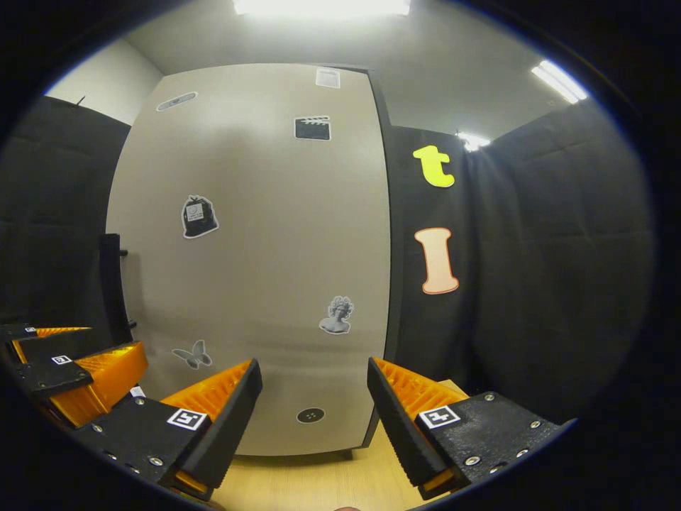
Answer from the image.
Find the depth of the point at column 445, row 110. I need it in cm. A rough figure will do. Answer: Looks like 111 cm.
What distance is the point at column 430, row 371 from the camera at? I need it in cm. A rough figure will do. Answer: Roughly 76 cm.
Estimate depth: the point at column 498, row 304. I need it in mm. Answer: It's roughly 734 mm from the lens.
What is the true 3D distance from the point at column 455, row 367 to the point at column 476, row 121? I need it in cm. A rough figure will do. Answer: Estimated: 163 cm.
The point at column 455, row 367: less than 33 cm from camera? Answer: no
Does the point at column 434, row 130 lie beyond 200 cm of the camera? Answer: no
